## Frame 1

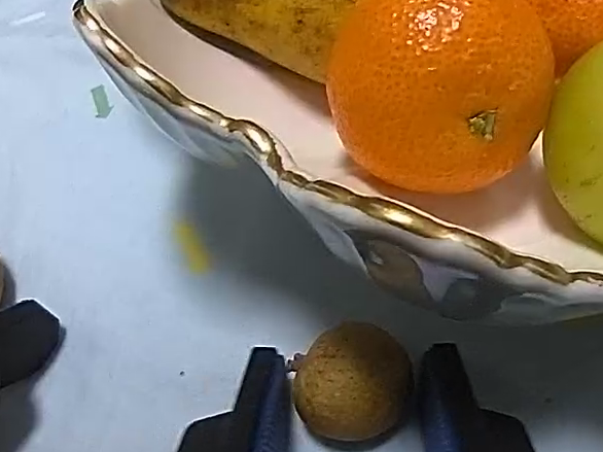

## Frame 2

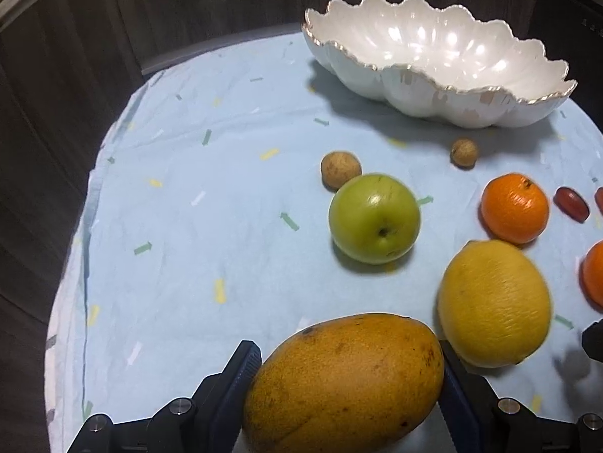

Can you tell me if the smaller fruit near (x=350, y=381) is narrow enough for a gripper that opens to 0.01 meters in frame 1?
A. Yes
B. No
B.

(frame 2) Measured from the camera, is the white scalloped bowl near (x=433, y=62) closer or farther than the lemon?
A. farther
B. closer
A.

